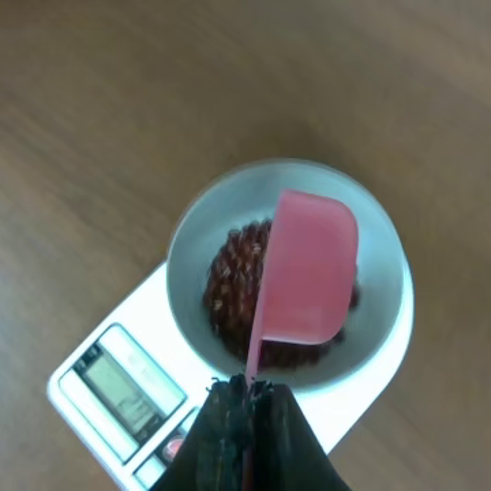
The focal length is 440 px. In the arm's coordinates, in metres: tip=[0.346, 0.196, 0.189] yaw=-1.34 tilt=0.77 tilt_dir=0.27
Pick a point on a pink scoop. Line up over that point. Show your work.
Pink scoop: pixel (310, 266)
Going straight down, the gripper lands at: (269, 404)
Gap right in the picture ≈ 0.013 m
Gap up in the picture ≈ 0.034 m
Picture right, in the arm's axes = (cos(yaw), sin(yaw)) = (cos(-1.34), sin(-1.34)) = (0.229, -0.973)
Picture up, in the arm's axes = (-sin(yaw), cos(yaw)) = (0.973, 0.229)
Move = gap right × picture right + gap up × picture up = 0.013 × (0.229, -0.973) + 0.034 × (0.973, 0.229) = (0.036, -0.005) m
Target = tip + move = (0.346, 0.196) + (0.036, -0.005) = (0.382, 0.191) m
Length of the move = √(0.036² + (-0.005)²) = 0.036 m
Lined up before moving (within 0.02 m)? 0.036 ≥ 0.02, so no
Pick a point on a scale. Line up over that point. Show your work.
Scale: pixel (131, 382)
Going straight down, the gripper lands at: (269, 404)
Gap right in the picture ≈ -0.085 m
Gap up in the picture ≈ 0.012 m
Picture right, in the arm's axes = (cos(yaw), sin(yaw)) = (cos(-1.34), sin(-1.34)) = (0.229, -0.973)
Picture up, in the arm's axes = (-sin(yaw), cos(yaw)) = (0.973, 0.229)
Move = gap right × picture right + gap up × picture up = -0.085 × (0.229, -0.973) + 0.012 × (0.973, 0.229) = (-0.008, 0.085) m
Target = tip + move = (0.346, 0.196) + (-0.008, 0.085) = (0.338, 0.281) m
Length of the move = √((-0.008)² + 0.085²) = 0.085 m
Lined up before moving (within 0.02 m)? 0.085 ≥ 0.02, so no
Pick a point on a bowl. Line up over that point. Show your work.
Bowl: pixel (237, 202)
Going straight down, the gripper lands at: (269, 404)
Gap right in the picture ≈ -0.018 m
Gap up in the picture ≈ 0.109 m
Picture right, in the arm's axes = (cos(yaw), sin(yaw)) = (cos(-1.34), sin(-1.34)) = (0.229, -0.973)
Picture up, in the arm's axes = (-sin(yaw), cos(yaw)) = (0.973, 0.229)
Move = gap right × picture right + gap up × picture up = -0.018 × (0.229, -0.973) + 0.109 × (0.973, 0.229) = (0.102, 0.042) m
Target = tip + move = (0.346, 0.196) + (0.102, 0.042) = (0.448, 0.238) m
Length of the move = √(0.102² + 0.042²) = 0.110 m
Lined up before moving (within 0.02 m)? 0.110 ≥ 0.02, so no
